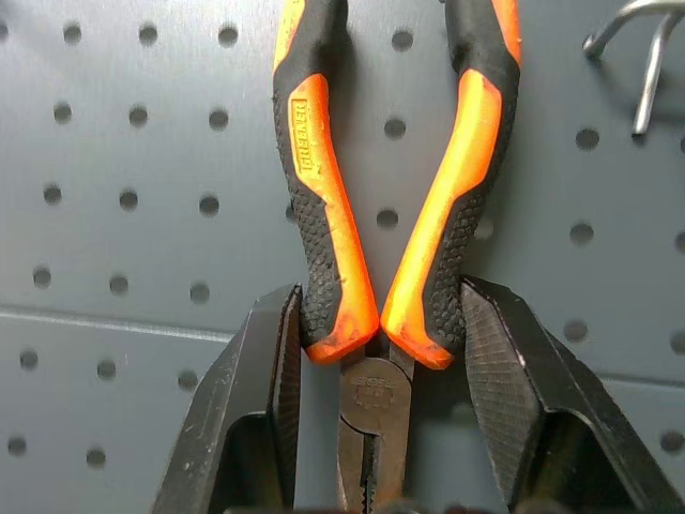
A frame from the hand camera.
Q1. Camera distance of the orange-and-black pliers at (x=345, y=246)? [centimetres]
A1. About 9.1 cm.

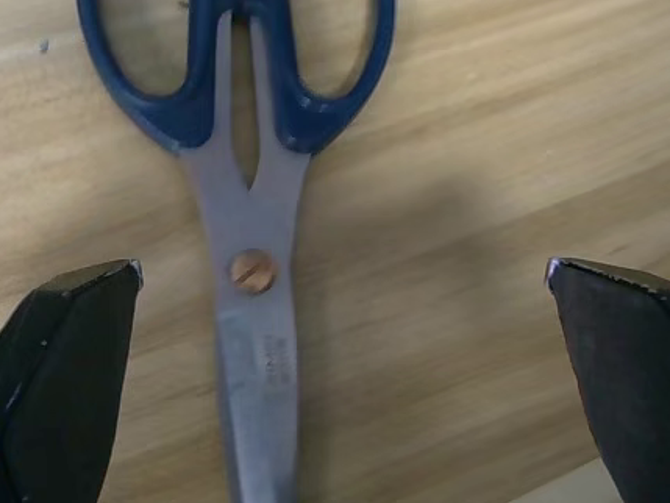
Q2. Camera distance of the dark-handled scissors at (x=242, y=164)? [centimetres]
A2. About 14.4 cm.

